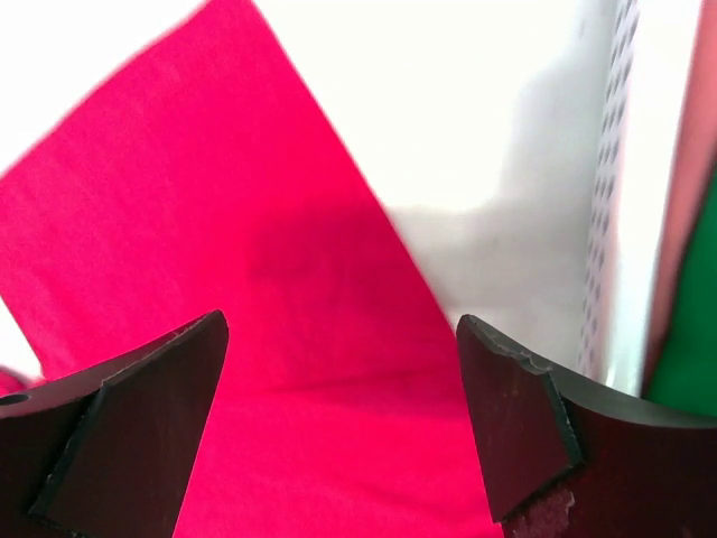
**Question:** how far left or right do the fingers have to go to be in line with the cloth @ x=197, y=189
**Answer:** 6.6 centimeters left, roughly.

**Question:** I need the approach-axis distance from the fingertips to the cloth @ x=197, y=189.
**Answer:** Close to 7.1 centimeters.

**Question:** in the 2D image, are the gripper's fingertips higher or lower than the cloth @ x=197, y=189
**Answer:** The gripper's fingertips are lower in the 2D image.

